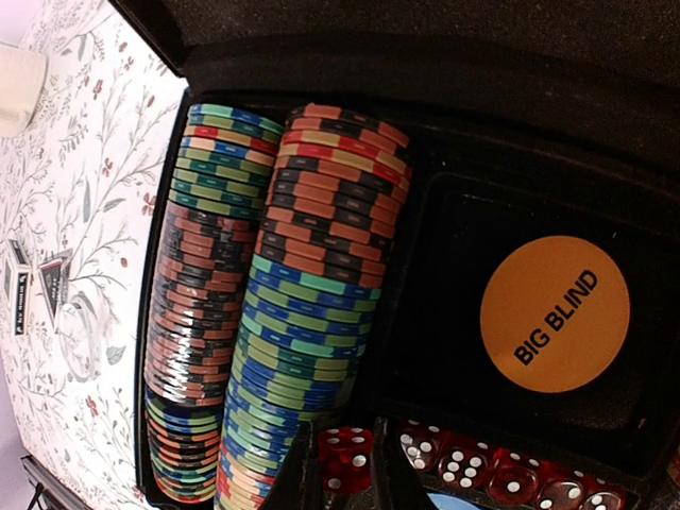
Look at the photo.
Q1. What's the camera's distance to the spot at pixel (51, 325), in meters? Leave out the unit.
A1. 0.246

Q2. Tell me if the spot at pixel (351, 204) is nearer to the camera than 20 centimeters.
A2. Yes.

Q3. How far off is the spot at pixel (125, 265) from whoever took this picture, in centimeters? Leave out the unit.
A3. 19.1

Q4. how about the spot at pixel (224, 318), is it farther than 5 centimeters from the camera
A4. Yes.

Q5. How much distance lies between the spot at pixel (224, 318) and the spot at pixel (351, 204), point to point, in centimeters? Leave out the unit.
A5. 5.9

